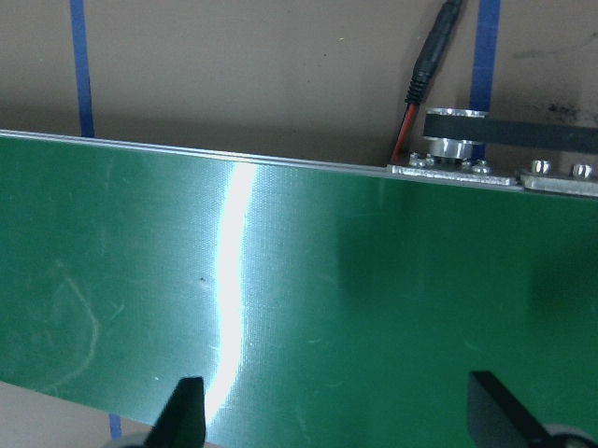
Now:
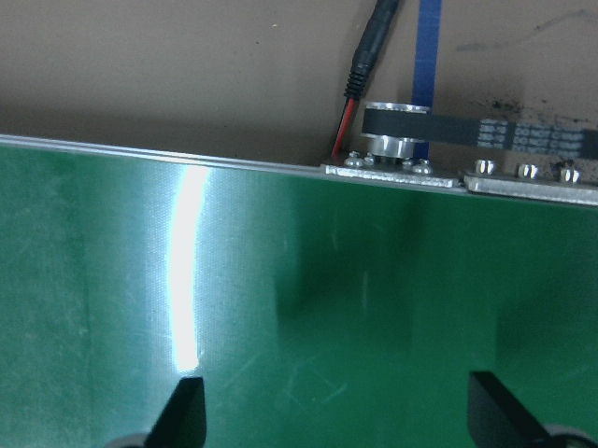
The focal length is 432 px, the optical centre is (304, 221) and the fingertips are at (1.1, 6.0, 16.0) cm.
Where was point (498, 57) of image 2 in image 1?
[554, 63]
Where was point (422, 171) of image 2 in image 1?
[481, 170]
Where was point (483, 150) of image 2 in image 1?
[538, 151]
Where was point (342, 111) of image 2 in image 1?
[403, 116]
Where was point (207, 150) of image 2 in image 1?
[275, 152]
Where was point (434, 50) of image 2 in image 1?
[491, 58]
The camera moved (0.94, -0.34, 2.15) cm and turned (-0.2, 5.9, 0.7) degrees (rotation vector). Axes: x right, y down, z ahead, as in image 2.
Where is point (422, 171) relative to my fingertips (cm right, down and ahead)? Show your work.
In image 1: (481, 170)
Lens distortion: small
Without the rotation = (481, 170) rotated by (0.2, -5.9, -0.7) degrees = (430, 168)
Parallax in x = 430 - 422 = 8 px, too small to triangulate
Depth ~ 15.5 cm
Right of the camera = (x - centre x) * depth / focal length = (422 - 304) * 15.5 / 432 = 4.2 cm
Down from the camera = (y - centre y) * depth / focal length = (171 - 221) * 15.5 / 432 = -1.8 cm
Offset = (right, down, depth) - fingertips = (4.2, -1.8, 15.5) - (1.1, 6.0, 16.0) = (3.1, -7.8, -0.5) cm
Would the fingertips close on that exact spot? no
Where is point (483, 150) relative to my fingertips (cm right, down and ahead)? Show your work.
In image 1: (538, 151)
Lens distortion: small
Without the rotation = (538, 151) rotated by (0.2, -5.9, -0.7) degrees = (483, 150)
Parallax in x = 483 - 483 = 0 px, too small to triangulate
Depth ~ 20.7 cm
Right of the camera = (x - centre x) * depth / focal length = (483 - 304) * 20.7 / 432 = 8.6 cm
Down from the camera = (y - centre y) * depth / focal length = (150 - 221) * 20.7 / 432 = -3.4 cm
Offset = (right, down, depth) - fingertips = (8.6, -3.4, 20.7) - (1.1, 6.0, 16.0) = (7.5, -9.4, 4.7) cm
Would the fingertips close on that exact spot? no
